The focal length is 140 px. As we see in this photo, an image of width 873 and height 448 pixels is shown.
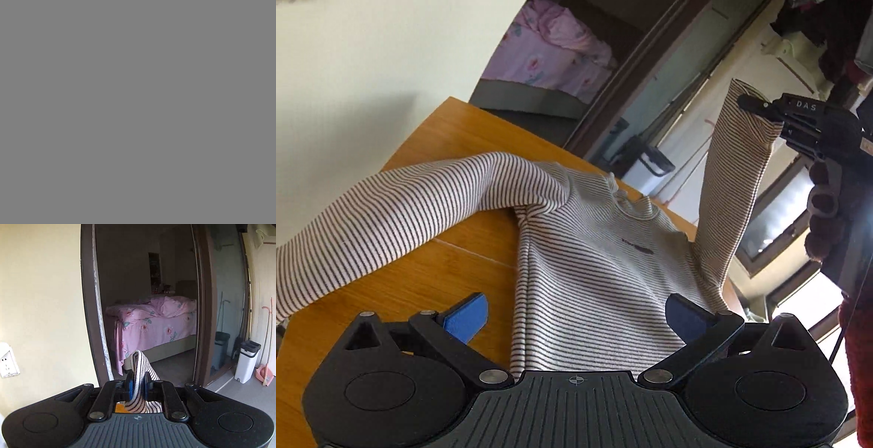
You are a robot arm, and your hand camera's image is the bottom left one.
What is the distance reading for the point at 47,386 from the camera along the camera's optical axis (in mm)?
428

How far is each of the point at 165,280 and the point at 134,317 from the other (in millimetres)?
2569

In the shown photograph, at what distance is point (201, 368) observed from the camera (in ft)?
3.410

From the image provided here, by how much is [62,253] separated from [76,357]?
37.6cm

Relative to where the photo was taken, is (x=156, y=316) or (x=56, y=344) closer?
(x=56, y=344)

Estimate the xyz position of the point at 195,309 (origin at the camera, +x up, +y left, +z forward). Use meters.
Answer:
(0.325, -0.698, 1.576)

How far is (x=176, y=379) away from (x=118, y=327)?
2.447 ft

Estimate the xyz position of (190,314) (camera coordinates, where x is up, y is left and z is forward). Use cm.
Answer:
(26.3, -61.8, 156.5)

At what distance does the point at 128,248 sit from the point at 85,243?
9.769ft

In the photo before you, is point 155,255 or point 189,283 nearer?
point 189,283

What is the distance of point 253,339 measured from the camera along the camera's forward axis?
1229 mm

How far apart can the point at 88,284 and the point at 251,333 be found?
67.21 inches

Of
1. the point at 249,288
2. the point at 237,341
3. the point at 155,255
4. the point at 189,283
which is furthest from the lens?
the point at 155,255

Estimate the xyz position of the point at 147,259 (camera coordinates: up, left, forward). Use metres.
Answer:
(1.963, -0.256, 3.175)

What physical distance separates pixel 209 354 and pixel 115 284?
8.537 feet

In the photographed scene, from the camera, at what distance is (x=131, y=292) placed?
10.454 feet

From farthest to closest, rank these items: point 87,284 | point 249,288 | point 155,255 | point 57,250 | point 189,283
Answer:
point 155,255, point 189,283, point 249,288, point 87,284, point 57,250

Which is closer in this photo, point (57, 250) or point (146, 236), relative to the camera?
point (57, 250)

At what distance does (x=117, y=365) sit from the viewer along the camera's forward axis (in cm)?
132.8

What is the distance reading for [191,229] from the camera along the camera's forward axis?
75.3cm

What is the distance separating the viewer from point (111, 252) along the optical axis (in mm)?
2738

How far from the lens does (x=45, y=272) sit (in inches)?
13.82

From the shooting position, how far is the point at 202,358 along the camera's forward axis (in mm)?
1018
